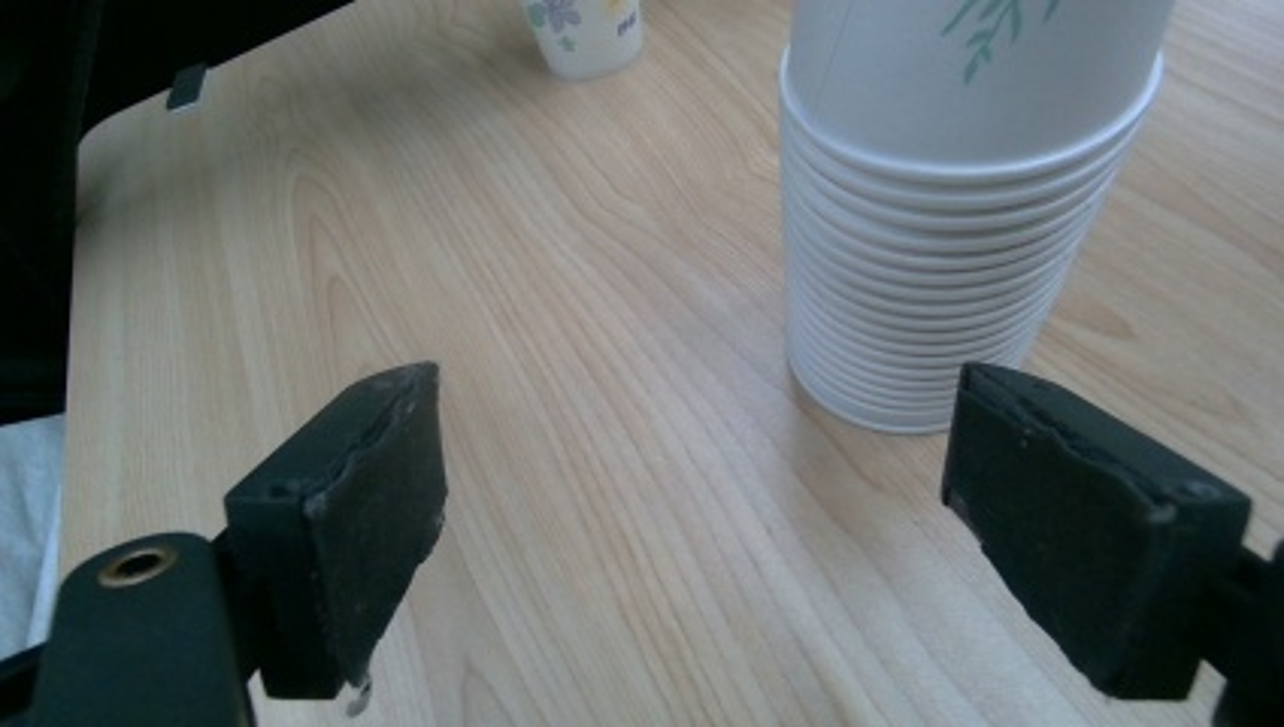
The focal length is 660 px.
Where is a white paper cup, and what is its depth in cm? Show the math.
Location: (573, 43)
Edges: (537, 40), (640, 40)
Apparent size = 640 - 537 = 103 px
Physical size ≈ 5.1 cm
Depth = focal length · physical size / apparent size = 660 · 5.1 / 103 = 32.7 cm
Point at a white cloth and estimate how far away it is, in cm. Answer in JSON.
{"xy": [34, 437], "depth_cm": 29.9}
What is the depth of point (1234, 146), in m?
0.23
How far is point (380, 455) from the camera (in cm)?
7.8
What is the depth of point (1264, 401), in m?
0.18
